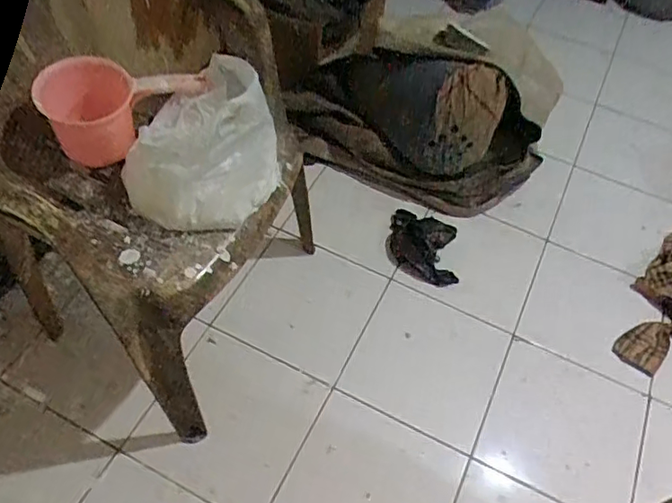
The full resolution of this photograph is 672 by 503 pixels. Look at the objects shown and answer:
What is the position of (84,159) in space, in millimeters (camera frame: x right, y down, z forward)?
(-424, -155, 942)

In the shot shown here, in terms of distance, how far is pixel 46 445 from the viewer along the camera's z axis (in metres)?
1.12

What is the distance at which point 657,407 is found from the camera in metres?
1.22

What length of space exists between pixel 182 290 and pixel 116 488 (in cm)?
49.5

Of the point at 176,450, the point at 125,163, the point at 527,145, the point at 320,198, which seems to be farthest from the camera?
the point at 527,145

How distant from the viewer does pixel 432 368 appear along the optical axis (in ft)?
4.36

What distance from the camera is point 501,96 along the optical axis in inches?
52.48

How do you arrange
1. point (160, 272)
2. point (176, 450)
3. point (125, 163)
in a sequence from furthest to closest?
point (176, 450)
point (125, 163)
point (160, 272)

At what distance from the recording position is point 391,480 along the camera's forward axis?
3.569ft

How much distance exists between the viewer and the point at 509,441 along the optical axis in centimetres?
114.5

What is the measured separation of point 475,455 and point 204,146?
794mm

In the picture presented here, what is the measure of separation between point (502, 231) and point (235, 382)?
2.750 feet

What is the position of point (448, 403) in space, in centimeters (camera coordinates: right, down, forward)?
(27.1, 36.6, 134.5)

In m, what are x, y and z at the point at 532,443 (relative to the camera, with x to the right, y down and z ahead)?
(0.404, 0.395, 1.151)

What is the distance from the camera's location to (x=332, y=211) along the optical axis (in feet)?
4.75

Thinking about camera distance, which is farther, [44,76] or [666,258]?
[666,258]

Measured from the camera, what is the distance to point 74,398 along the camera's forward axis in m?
1.15

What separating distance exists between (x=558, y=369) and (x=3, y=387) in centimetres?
118.4

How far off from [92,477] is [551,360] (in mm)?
977

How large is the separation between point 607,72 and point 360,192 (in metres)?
1.34

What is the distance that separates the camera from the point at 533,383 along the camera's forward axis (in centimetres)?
121.5

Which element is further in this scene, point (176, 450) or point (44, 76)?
point (176, 450)
